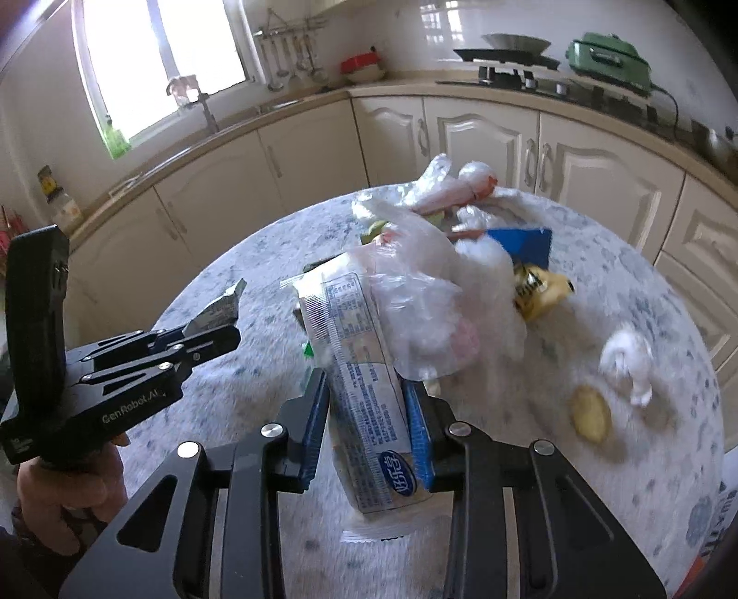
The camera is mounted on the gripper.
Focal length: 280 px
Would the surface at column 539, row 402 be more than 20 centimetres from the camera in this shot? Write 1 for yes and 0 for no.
0
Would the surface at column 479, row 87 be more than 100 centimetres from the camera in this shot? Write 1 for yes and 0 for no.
0
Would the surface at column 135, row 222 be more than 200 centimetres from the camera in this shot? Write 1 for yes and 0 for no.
0
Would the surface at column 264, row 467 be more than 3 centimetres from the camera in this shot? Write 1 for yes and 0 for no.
1
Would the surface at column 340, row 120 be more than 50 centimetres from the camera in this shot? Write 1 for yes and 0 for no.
1
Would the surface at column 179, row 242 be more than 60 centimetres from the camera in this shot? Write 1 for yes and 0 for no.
1
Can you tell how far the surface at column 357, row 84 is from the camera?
127 centimetres
